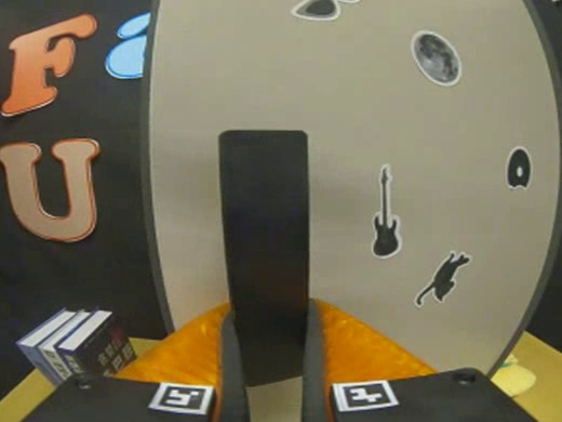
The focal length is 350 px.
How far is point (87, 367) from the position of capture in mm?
423

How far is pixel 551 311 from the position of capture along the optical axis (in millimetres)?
887

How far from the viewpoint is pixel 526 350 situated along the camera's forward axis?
68.9cm

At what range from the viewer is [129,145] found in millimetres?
713

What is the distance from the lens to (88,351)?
43.6 centimetres

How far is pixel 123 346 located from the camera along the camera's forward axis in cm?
55.1

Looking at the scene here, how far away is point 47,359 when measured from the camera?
410mm

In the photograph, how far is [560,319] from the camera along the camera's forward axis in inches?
34.12
